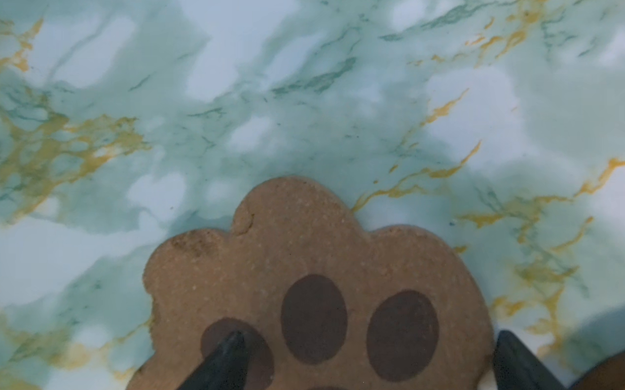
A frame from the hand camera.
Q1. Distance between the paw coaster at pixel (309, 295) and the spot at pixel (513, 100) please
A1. About 0.080 m.

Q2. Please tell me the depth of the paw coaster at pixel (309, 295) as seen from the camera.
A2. About 0.103 m.

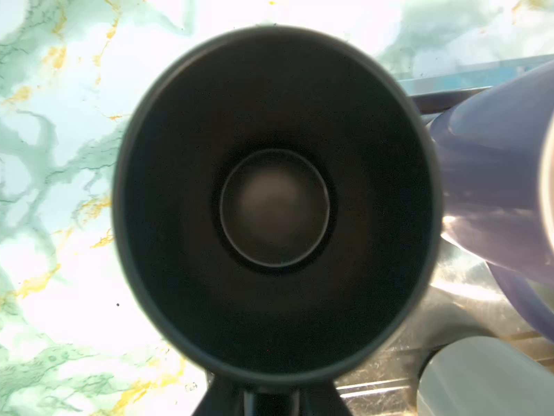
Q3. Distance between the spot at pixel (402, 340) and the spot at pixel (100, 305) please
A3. About 0.213 m.

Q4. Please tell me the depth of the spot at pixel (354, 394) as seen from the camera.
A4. About 0.177 m.

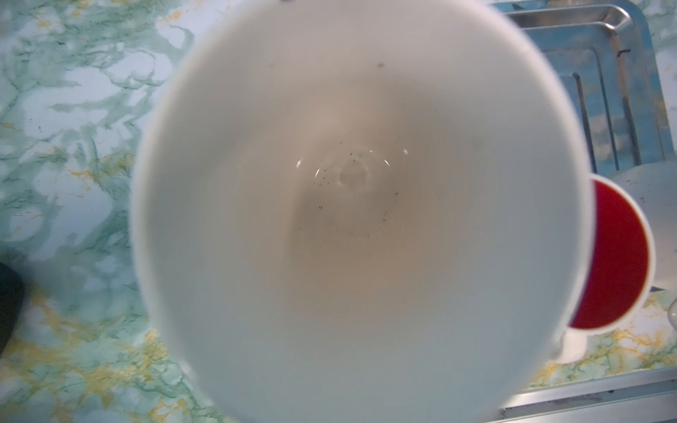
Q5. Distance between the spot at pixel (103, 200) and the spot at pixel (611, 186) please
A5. About 0.382 m.

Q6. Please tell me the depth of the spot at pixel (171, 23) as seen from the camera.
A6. About 0.227 m.

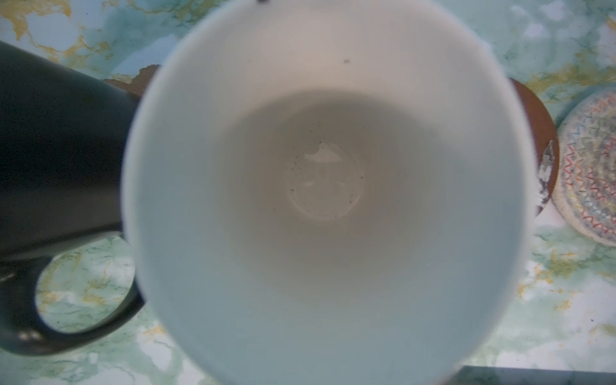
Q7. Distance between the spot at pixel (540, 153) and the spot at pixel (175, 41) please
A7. About 0.267 m.

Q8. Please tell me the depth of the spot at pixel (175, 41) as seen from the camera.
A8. About 0.156 m.

